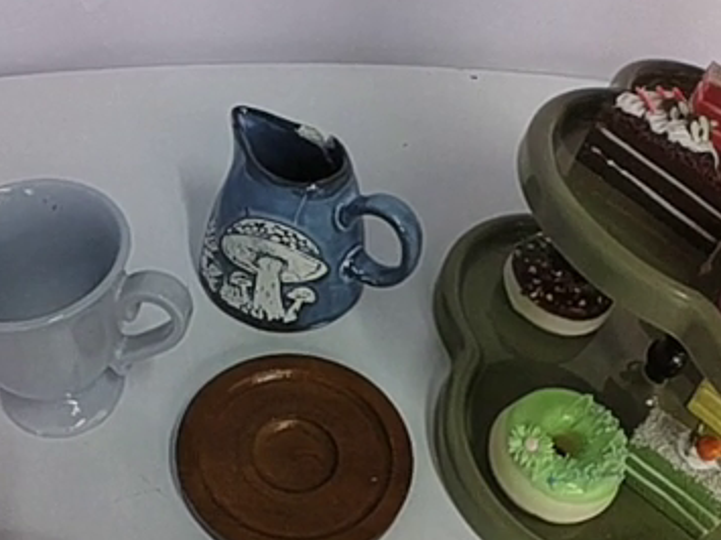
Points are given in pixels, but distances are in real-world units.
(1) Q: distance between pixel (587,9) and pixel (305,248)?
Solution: 44.2 centimeters
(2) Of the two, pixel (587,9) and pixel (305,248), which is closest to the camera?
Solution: pixel (305,248)
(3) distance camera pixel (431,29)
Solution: 59.8 centimeters
